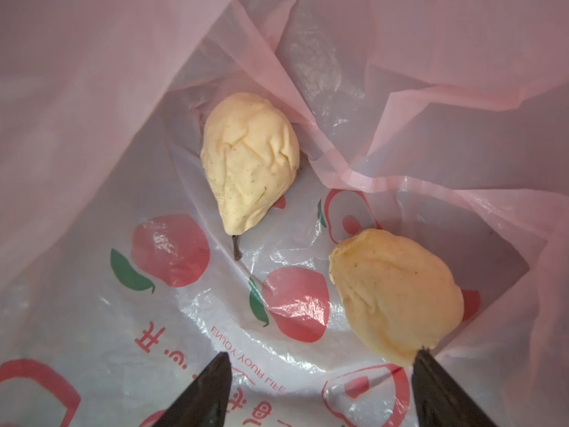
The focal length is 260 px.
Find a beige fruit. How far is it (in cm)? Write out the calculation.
Pixel: (397, 288)
Endpoints: (349, 324), (436, 256)
Apparent size = sqrt((436 - 349)^2 + (324 - 256)^2) = 110 px
True size: about 6.5 cm
Depth = focal length * true size / apparent size = 260 * 6.5 / 110 = 15.4 cm
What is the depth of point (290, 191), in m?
0.208
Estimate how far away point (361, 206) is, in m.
0.204
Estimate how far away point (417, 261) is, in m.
0.149
